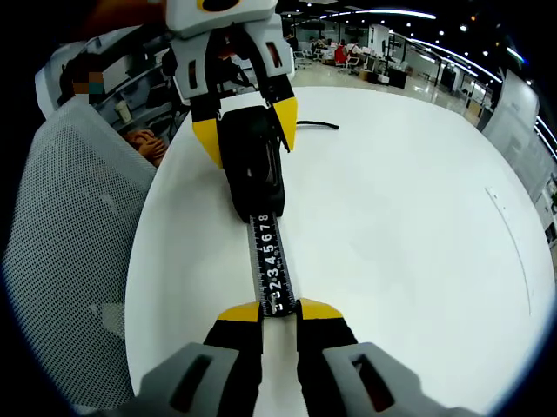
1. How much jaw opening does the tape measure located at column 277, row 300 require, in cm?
2.5 cm
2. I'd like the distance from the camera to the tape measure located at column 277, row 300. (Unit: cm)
11.4 cm
